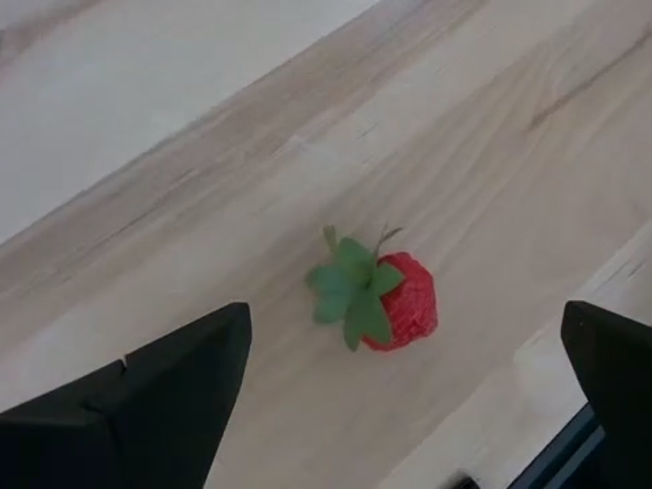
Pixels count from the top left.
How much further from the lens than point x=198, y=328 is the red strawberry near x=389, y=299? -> 5.4 cm
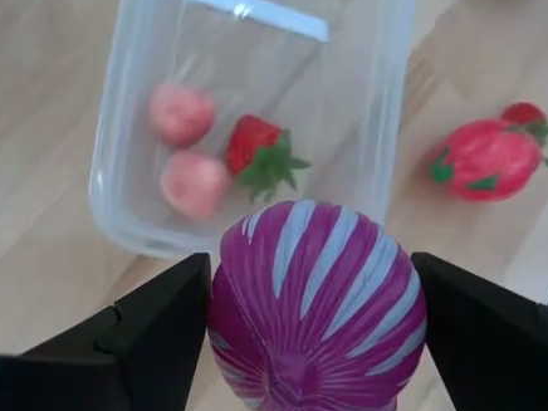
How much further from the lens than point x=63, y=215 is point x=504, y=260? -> 6.9 cm
